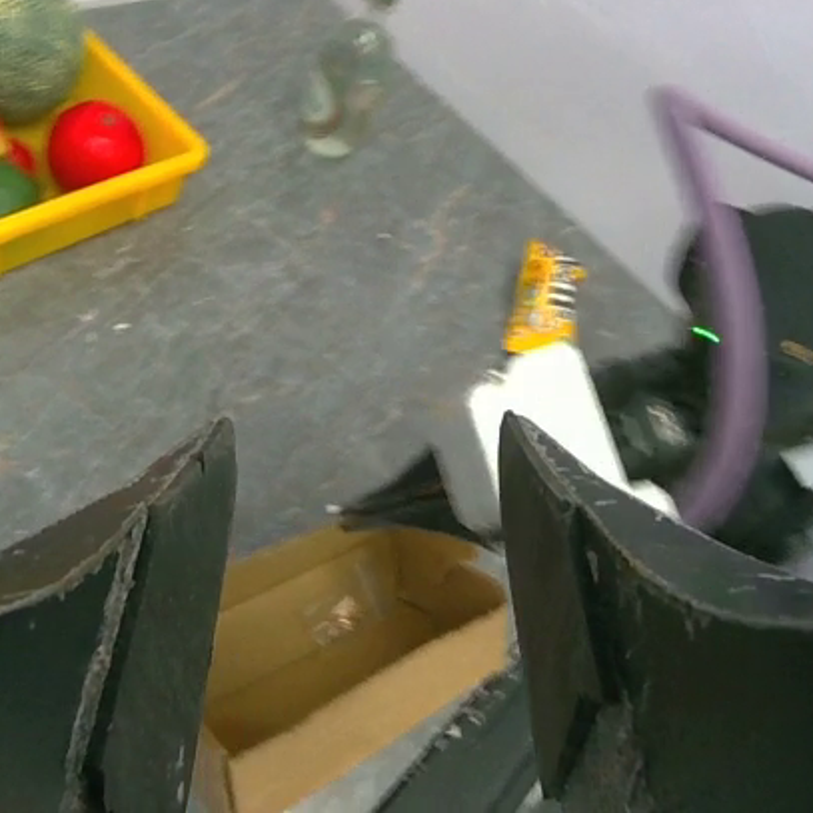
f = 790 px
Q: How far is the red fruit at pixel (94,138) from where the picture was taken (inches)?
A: about 22.9 in
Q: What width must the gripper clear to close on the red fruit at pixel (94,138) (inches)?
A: about 2.6 in
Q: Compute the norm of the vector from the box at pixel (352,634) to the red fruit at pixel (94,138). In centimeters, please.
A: about 39.7 cm
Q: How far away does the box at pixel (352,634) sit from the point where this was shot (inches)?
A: about 19.0 in
